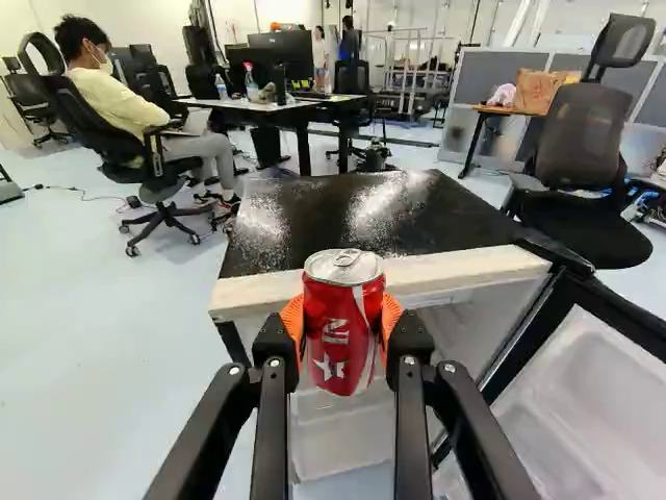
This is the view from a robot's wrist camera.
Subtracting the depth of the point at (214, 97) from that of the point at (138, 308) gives -0.58 m.
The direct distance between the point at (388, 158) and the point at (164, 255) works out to 2.93 m.
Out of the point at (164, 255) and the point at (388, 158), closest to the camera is the point at (164, 255).
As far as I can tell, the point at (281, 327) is 0.15 m from the camera.
